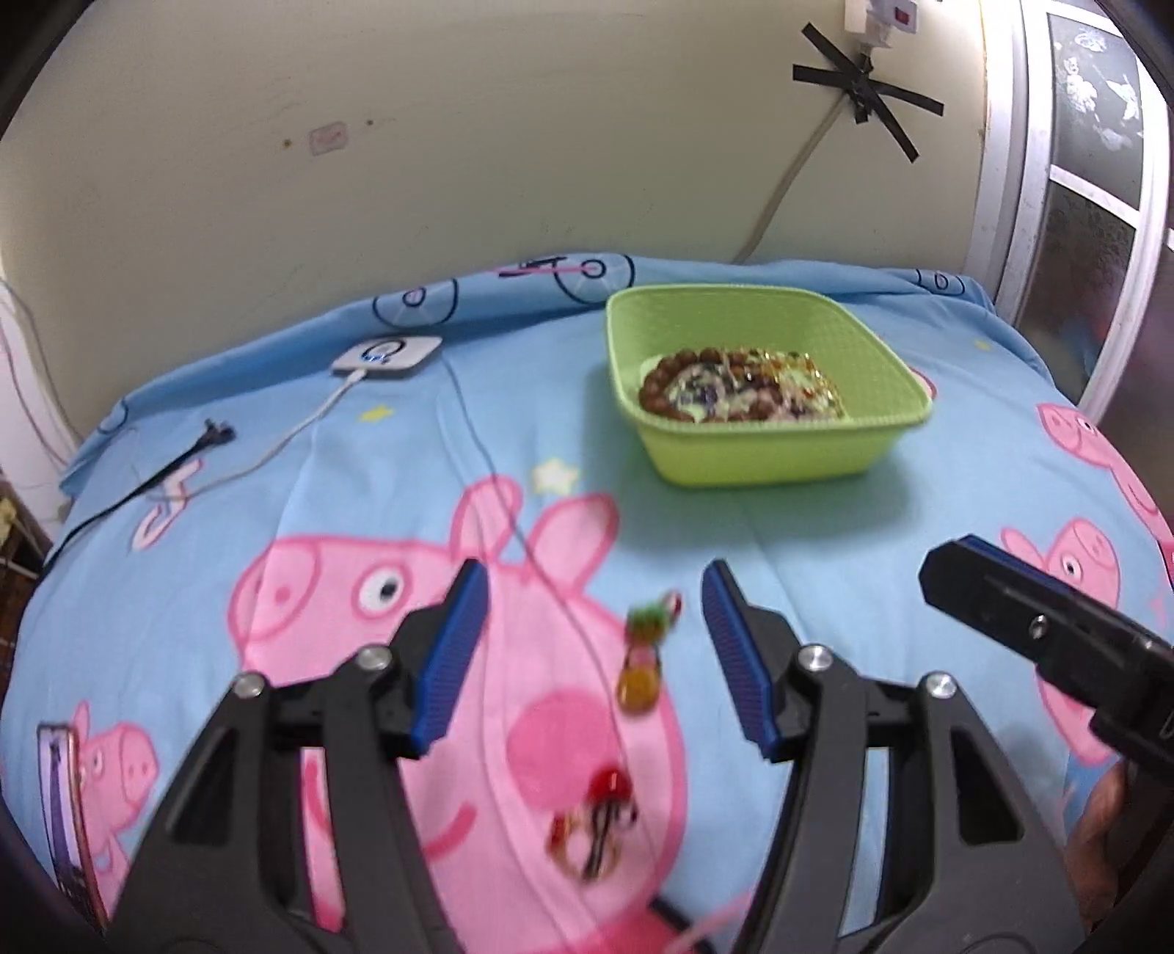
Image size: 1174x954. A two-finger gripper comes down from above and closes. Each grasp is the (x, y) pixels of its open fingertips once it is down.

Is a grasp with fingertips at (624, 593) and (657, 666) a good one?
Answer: No

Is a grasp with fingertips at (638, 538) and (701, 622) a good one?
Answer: No

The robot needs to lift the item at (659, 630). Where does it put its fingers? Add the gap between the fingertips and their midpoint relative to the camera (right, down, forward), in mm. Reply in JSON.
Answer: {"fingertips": [[612, 594], [693, 647]], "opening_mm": 41, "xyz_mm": [24, 62, 173]}

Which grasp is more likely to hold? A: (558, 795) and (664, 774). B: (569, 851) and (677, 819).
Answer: A

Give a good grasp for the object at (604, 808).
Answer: [[547, 799], [679, 796]]

